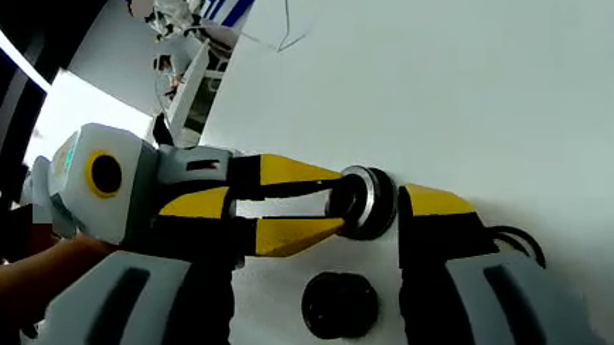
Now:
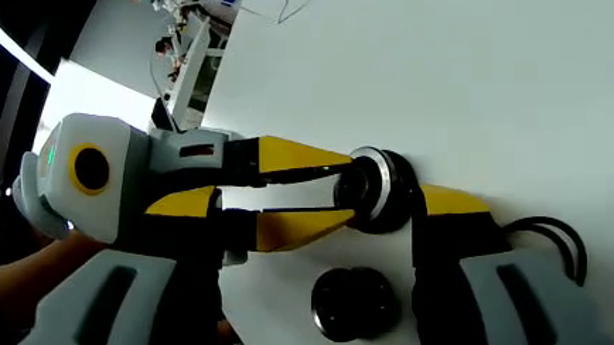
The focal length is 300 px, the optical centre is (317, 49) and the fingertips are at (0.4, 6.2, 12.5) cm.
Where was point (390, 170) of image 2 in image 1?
[375, 186]
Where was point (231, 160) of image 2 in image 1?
[234, 174]
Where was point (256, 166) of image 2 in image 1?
[258, 179]
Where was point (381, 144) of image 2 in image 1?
[368, 163]
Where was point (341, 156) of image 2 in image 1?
[333, 173]
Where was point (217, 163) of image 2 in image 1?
[221, 176]
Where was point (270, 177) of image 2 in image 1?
[270, 189]
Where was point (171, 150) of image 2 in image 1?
[179, 164]
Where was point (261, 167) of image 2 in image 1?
[262, 180]
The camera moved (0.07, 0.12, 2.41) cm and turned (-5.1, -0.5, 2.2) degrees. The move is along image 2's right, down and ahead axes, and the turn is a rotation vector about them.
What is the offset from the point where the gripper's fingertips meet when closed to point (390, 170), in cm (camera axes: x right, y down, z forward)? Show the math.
Match in image 1: (375, 186)
Lens distortion: too large to triangulate
Depth ~ 12.2 cm
Right of the camera ~ 3.3 cm
Down from the camera ~ 5.4 cm
Offset = (right, down, depth) - fingertips = (3.3, 5.4, 12.2) - (0.4, 6.2, 12.5) = (2.9, -0.8, -0.3) cm
Between the fingers? maybe
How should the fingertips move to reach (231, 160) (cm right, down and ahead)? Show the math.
Match in image 1: (234, 174)
Lens distortion: too large to triangulate
Depth ~ 14.8 cm
Right of the camera ~ -4.6 cm
Down from the camera ~ 5.9 cm
Offset = (right, down, depth) - fingertips = (-4.6, 5.9, 14.8) - (0.4, 6.2, 12.5) = (-5.0, -0.3, 2.3) cm
Between the fingers? no
